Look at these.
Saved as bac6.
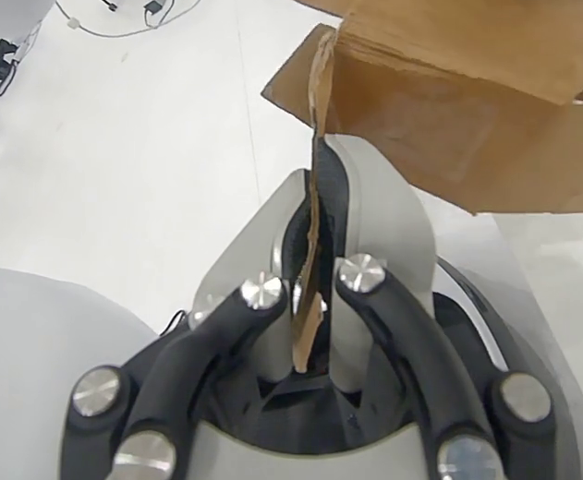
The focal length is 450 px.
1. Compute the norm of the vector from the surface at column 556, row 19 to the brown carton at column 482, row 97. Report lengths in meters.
Roughly 0.042 m
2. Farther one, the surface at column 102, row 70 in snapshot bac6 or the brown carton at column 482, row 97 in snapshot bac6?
The surface at column 102, row 70 in snapshot bac6
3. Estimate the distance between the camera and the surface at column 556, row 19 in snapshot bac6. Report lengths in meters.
Roughly 0.141 m
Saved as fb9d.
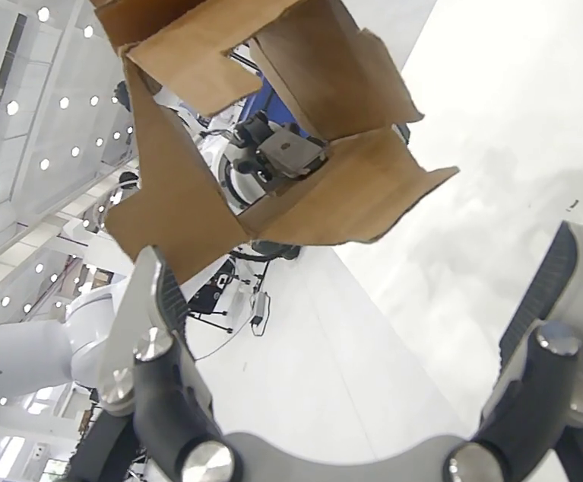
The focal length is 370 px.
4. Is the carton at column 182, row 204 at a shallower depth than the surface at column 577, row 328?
No
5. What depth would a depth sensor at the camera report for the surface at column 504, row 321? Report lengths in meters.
Roughly 0.301 m
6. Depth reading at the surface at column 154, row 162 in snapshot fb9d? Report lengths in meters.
Roughly 0.135 m
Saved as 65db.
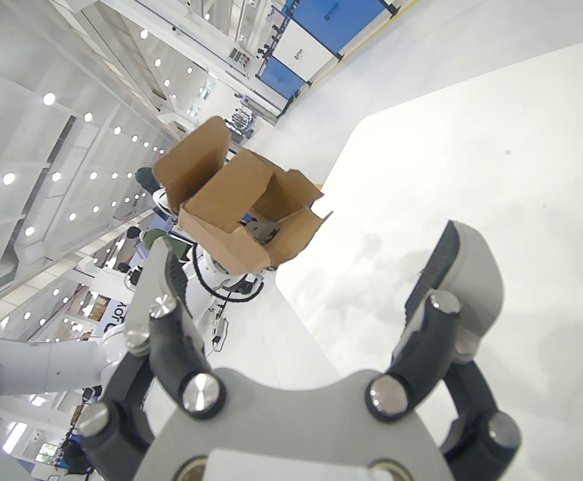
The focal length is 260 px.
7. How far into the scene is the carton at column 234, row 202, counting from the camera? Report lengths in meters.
Roughly 0.204 m
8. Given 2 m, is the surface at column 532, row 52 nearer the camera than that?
Yes
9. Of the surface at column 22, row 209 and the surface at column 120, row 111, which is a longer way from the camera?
The surface at column 120, row 111
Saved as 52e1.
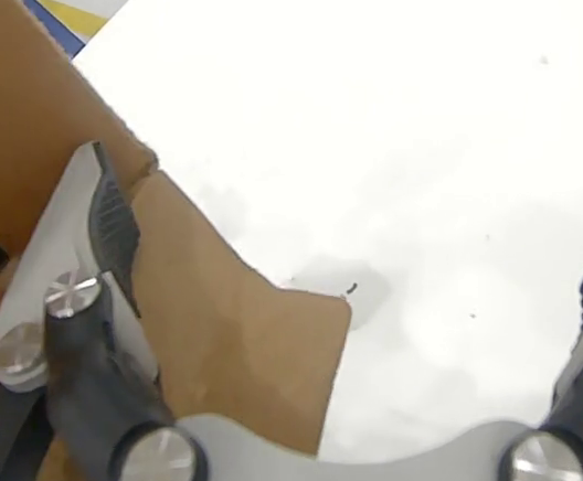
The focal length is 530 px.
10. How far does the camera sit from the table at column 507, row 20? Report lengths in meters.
Roughly 0.375 m
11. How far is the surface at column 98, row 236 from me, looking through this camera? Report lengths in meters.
Roughly 0.108 m
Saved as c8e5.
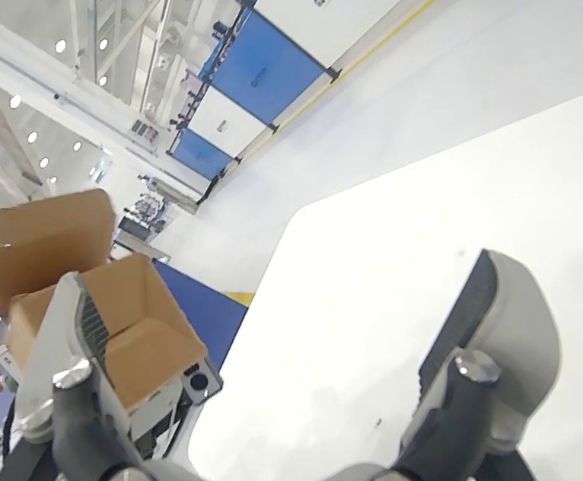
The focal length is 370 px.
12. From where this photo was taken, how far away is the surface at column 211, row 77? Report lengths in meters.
Roughly 4.687 m
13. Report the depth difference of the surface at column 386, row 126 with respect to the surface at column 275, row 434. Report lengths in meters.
Roughly 1.868 m
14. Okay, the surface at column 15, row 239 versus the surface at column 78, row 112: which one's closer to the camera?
The surface at column 15, row 239
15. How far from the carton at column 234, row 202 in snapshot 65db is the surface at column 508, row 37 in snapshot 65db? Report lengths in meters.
Roughly 2.034 m
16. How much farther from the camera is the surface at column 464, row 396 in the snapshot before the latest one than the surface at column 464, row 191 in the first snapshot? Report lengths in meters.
0.118 m
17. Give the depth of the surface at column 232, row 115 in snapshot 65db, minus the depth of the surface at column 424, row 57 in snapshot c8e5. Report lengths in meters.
3.573 m
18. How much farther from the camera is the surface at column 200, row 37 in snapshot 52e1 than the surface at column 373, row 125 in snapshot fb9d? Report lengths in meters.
0.374 m
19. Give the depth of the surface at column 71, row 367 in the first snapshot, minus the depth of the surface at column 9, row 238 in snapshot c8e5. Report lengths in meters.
0.133 m
